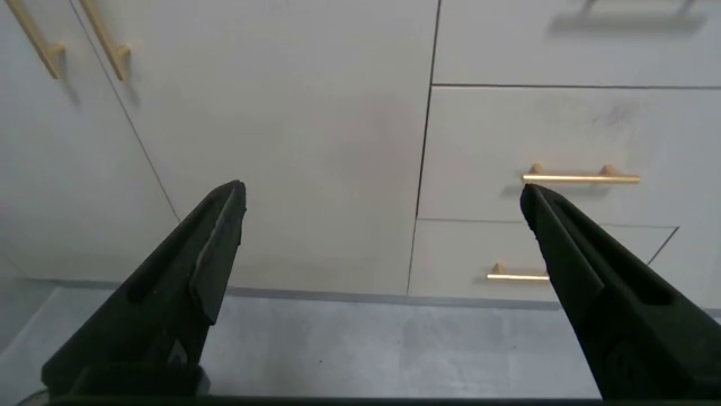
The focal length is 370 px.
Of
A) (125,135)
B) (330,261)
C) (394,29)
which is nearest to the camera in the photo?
(394,29)

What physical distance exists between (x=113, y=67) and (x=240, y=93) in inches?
6.02

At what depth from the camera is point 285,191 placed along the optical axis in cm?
58.2

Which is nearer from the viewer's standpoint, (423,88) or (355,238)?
(423,88)

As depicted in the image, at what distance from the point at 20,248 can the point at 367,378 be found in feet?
2.545

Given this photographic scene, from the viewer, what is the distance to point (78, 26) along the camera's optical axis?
43.3cm

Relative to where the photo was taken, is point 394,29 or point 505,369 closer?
point 394,29

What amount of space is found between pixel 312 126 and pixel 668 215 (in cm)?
55.2

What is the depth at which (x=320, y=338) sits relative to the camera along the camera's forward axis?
756 mm

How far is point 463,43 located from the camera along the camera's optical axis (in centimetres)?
41.0

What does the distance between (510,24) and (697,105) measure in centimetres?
25.9

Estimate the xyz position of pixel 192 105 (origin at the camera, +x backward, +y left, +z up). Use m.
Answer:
(-0.493, 0.223, 0.128)

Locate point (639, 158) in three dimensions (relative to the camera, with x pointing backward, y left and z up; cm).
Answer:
(-49.1, -38.0, 5.7)

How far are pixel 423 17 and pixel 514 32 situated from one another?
0.332 ft

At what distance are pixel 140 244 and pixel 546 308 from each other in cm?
88.0

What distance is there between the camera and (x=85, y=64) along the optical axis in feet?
1.533

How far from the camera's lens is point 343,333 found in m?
0.762

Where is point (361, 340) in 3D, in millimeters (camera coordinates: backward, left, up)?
(-752, -6, -286)

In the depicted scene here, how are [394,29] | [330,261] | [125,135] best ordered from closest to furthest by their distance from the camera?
[394,29]
[125,135]
[330,261]

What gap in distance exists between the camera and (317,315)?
0.791 m

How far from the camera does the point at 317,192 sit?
577mm

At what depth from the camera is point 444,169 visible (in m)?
0.527
